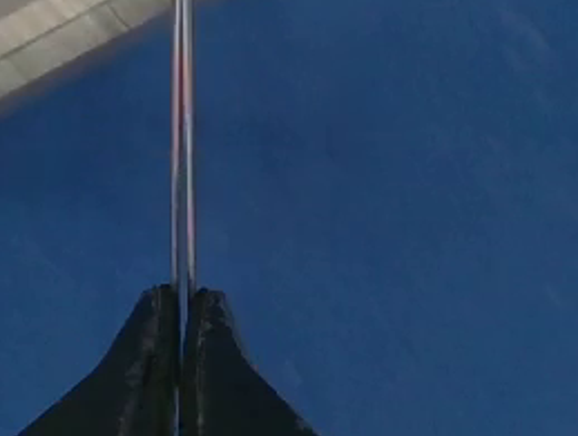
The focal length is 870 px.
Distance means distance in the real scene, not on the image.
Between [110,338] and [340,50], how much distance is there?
0.262 feet

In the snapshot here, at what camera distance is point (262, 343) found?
0.196 metres

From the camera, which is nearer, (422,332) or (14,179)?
(14,179)

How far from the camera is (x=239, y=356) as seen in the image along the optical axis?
0.112m

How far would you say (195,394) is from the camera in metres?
0.098

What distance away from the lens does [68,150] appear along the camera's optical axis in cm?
17.3

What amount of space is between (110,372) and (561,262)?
121 millimetres

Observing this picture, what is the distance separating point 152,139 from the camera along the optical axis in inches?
6.83

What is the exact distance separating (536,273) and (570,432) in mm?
44

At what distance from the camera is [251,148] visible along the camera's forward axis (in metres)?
0.177

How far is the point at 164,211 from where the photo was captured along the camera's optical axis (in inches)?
7.09

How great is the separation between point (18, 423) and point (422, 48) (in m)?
0.122

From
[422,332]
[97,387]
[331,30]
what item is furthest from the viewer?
[422,332]

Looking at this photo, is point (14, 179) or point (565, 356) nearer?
point (14, 179)

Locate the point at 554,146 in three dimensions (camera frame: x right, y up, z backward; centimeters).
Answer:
(5.5, 1.5, -18.3)

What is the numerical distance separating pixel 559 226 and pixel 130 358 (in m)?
0.114

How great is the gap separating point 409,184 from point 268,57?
41 millimetres

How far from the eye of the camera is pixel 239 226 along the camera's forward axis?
183 millimetres

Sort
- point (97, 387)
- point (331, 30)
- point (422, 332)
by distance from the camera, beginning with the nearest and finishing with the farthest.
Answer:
point (97, 387) < point (331, 30) < point (422, 332)

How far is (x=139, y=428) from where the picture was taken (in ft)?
0.292

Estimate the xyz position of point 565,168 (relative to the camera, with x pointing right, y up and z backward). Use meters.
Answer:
(0.058, 0.011, -0.186)

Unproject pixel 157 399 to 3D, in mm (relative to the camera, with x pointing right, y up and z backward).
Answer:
(-15, -20, -97)
